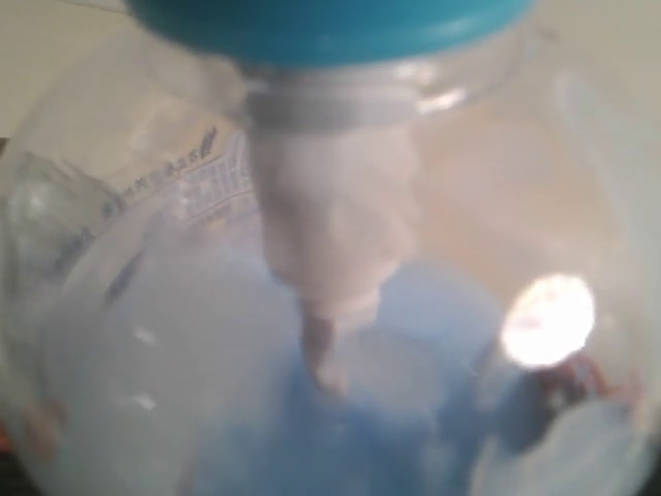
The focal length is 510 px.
nearer the camera, pixel 33,52 or pixel 648,133: pixel 648,133
spatial distance pixel 33,52 to pixel 64,68 (cm): 4.2
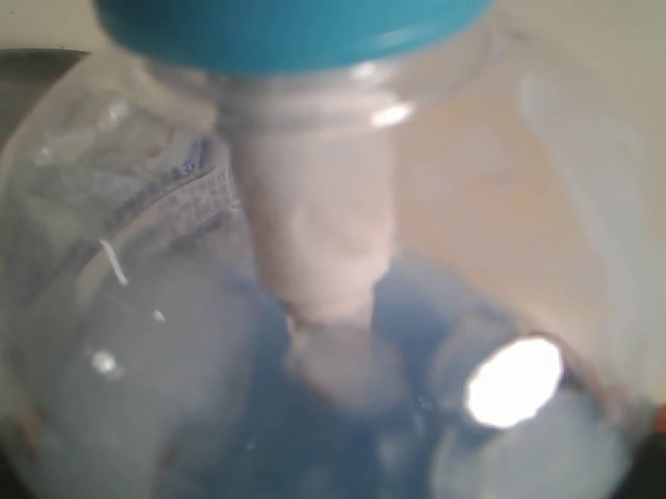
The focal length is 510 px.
nearer the camera, pixel 518,305 or pixel 571,123: pixel 518,305
spatial distance pixel 495,259 to pixel 563,268 (cm): 4.5
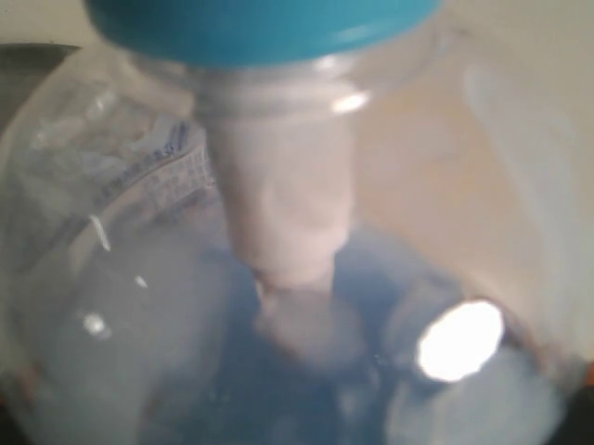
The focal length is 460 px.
spatial distance pixel 546,306 to pixel 568,76 (cm): 17.9
